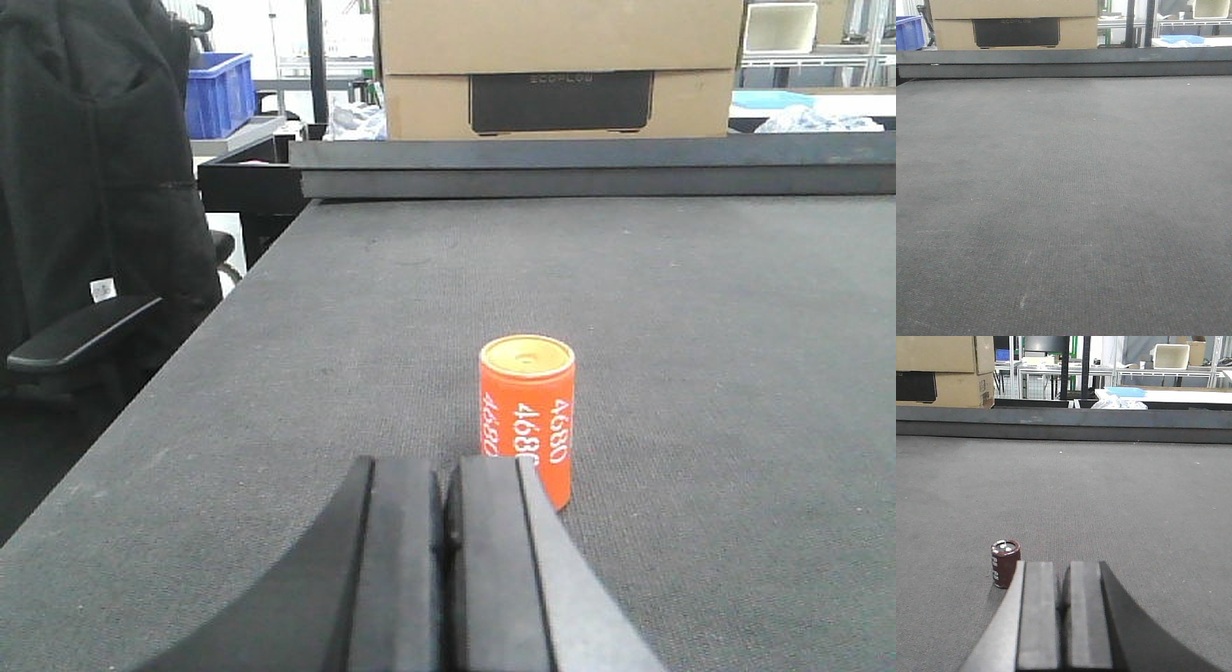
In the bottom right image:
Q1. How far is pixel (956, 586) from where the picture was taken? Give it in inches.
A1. 14.6 inches

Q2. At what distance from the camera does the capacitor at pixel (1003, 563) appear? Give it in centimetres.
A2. 36.2 centimetres

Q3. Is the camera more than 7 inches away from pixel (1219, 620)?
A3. yes

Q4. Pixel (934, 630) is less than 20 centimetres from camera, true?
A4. no

